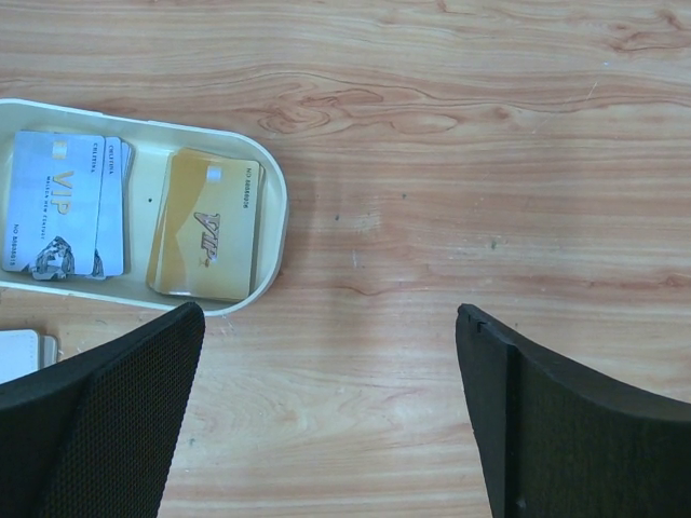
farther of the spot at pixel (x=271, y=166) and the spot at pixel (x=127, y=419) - The spot at pixel (x=271, y=166)
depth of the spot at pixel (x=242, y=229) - 0.29 meters
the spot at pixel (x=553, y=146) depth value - 0.31 meters
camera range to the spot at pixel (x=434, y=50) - 0.31 meters
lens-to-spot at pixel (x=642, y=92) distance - 0.32 meters
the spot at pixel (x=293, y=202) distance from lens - 0.30 meters
